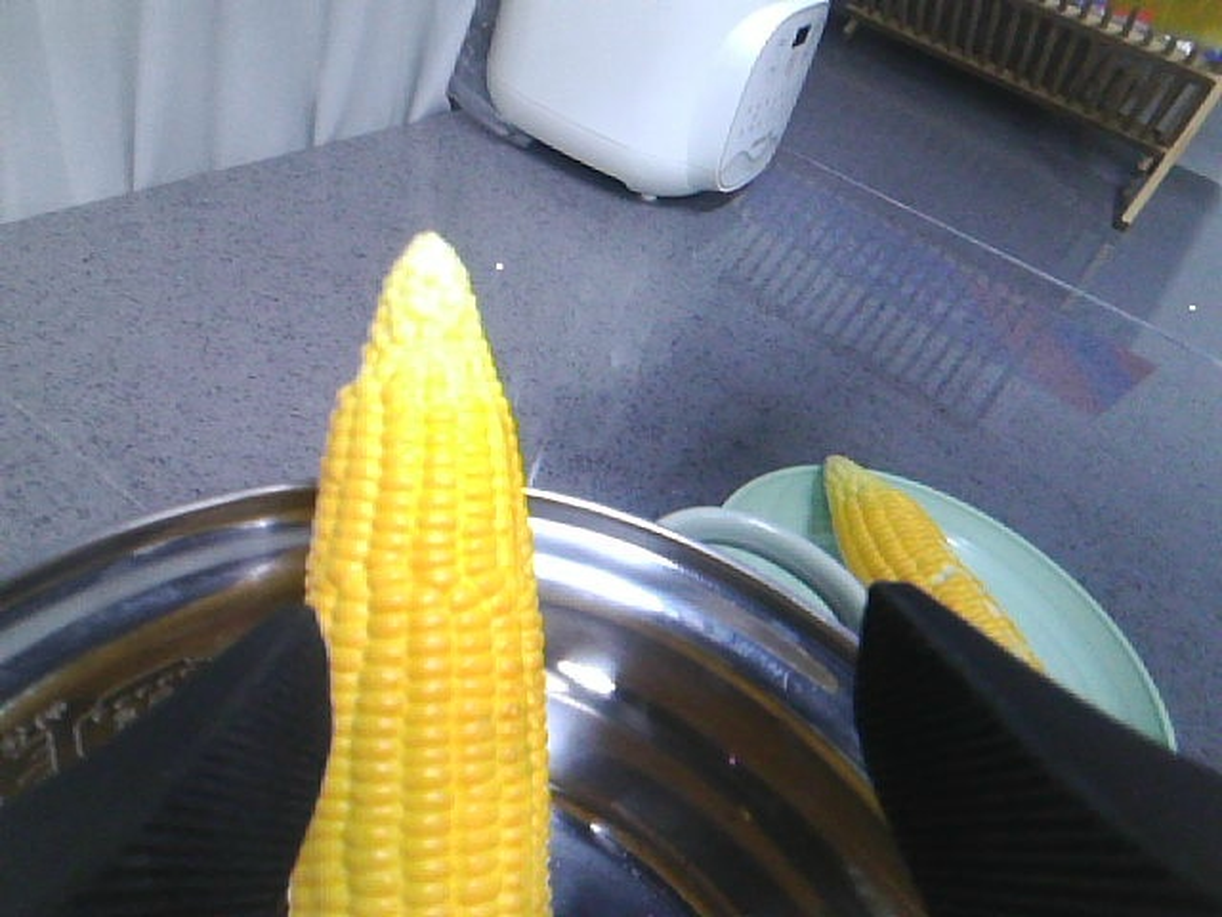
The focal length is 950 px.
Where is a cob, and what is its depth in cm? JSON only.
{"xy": [430, 629], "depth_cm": 15.6}
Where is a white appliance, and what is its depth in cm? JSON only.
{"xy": [652, 86], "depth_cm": 63.3}
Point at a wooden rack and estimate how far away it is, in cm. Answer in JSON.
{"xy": [1070, 65], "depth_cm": 109.7}
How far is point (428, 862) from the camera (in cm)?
14.5
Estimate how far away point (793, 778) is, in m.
0.207
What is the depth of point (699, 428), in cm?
50.0
